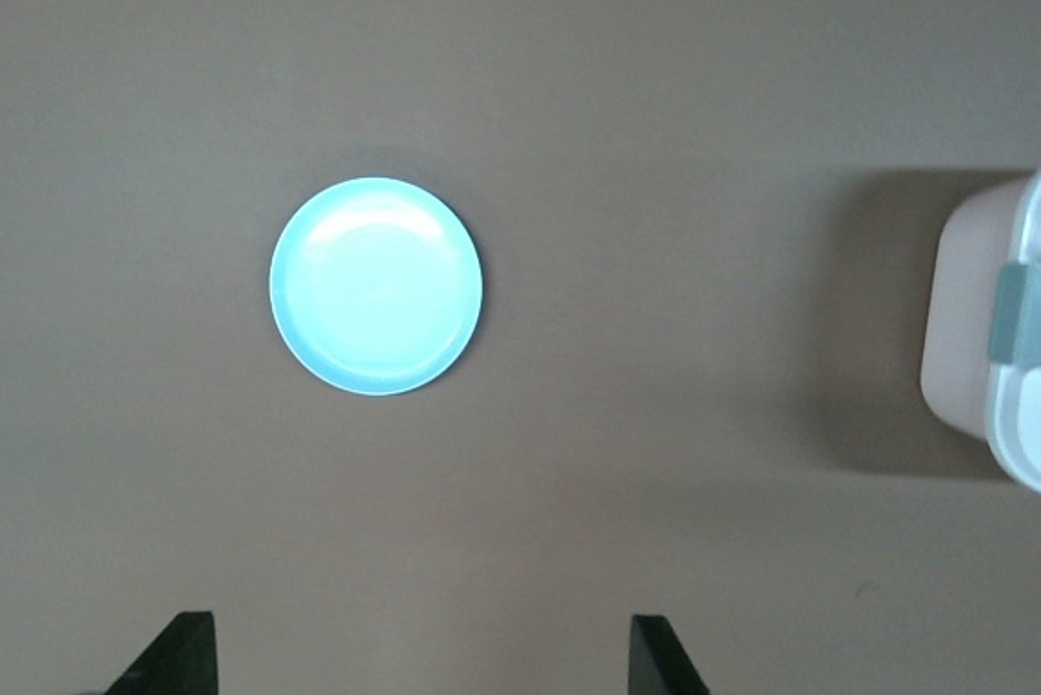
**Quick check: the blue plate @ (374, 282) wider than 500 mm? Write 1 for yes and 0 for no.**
0

